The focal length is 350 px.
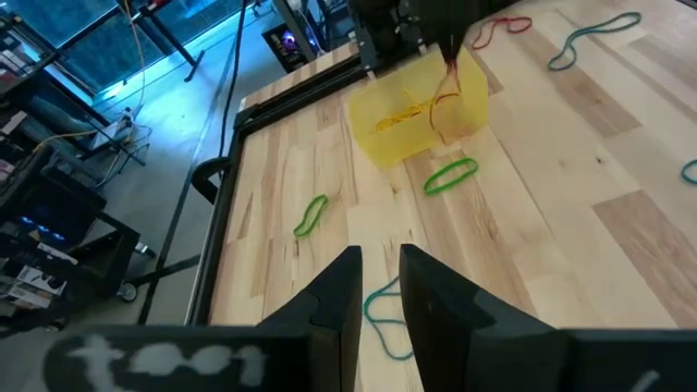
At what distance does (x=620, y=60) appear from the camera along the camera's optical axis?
444 mm

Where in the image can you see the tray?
(419,107)

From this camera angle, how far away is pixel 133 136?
12.606 feet

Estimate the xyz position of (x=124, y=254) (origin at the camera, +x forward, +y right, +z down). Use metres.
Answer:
(2.070, -1.338, 0.323)

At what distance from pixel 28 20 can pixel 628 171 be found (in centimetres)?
508.1

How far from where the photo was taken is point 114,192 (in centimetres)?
316.3

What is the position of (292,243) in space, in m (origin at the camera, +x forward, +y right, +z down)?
(0.511, -0.085, 0.063)

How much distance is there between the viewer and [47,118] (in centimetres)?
342.8

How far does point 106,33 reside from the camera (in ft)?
13.151

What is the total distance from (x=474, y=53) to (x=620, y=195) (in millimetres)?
353

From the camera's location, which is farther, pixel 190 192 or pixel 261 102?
pixel 190 192

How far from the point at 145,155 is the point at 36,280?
167.1 centimetres

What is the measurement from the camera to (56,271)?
179.4cm

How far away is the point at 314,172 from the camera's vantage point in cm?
59.0

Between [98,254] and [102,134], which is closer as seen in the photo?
[98,254]

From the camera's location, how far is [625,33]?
1.536 feet

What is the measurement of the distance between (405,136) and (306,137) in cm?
25.0

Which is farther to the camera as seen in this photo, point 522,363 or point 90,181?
point 90,181
